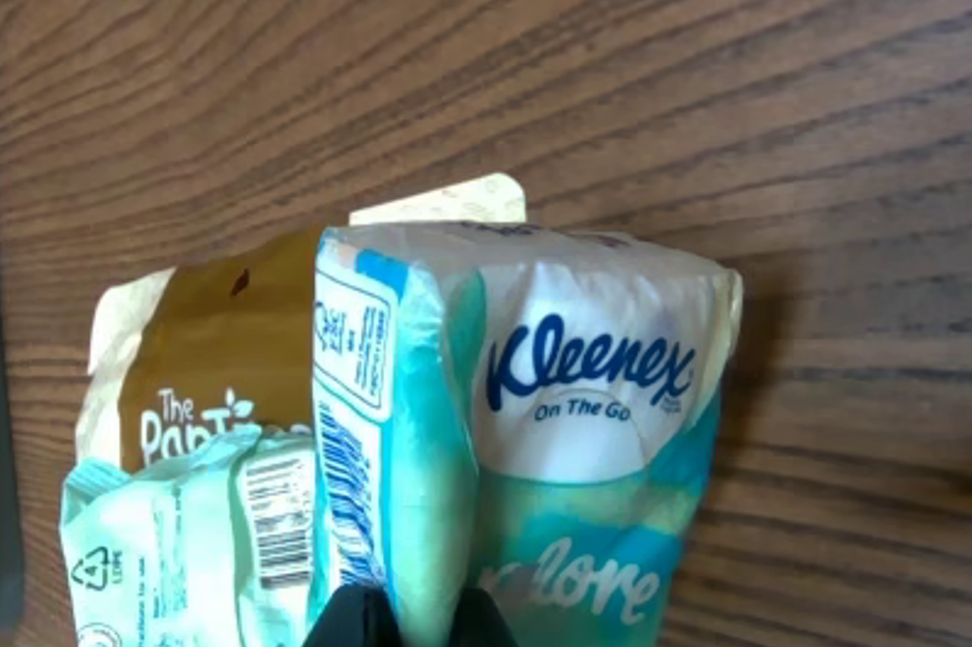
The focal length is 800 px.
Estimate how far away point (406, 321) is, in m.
0.071
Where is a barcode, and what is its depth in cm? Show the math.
Pixel: (274, 479)
Opposite edges: (278, 455), (278, 587)
Size in the image = 587 - 455 = 132 px
Actual size ≈ 2.5 cm
Distance = focal length · actual size / size in the image = 800 · 2.5 / 132 = 15.2 cm
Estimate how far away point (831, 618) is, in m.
0.117
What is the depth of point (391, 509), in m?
0.078
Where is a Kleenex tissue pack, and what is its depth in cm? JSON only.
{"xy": [526, 345], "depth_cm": 8.0}
